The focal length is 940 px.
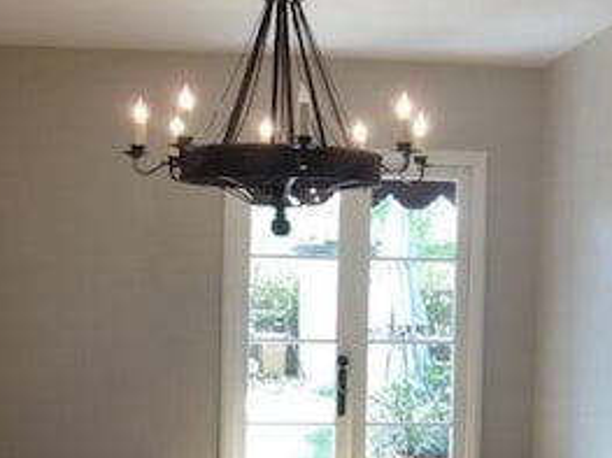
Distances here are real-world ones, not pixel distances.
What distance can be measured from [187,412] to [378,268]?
1204 millimetres

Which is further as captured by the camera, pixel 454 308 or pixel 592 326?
pixel 454 308

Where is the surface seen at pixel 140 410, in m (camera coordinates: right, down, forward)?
(-0.82, 0.91, 4.70)

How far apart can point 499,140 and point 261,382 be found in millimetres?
1730

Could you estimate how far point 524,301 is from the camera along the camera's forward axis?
4792 millimetres

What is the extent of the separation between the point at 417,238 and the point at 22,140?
6.59ft

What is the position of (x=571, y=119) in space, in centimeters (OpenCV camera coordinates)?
(125, -51, 440)

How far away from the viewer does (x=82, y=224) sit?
15.5ft

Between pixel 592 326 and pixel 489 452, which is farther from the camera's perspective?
pixel 489 452

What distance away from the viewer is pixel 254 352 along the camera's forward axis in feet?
15.6

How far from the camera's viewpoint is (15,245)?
4.71 metres

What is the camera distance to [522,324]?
4.78 metres

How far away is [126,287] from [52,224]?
47 centimetres

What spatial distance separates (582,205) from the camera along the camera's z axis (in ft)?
13.8

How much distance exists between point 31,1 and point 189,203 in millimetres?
1259

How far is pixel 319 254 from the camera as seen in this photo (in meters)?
4.81

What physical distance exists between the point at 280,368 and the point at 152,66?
1627 millimetres

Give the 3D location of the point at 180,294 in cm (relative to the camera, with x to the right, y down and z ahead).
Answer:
(-62, 33, 473)

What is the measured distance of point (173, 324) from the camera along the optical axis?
186 inches

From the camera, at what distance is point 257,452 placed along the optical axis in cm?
476
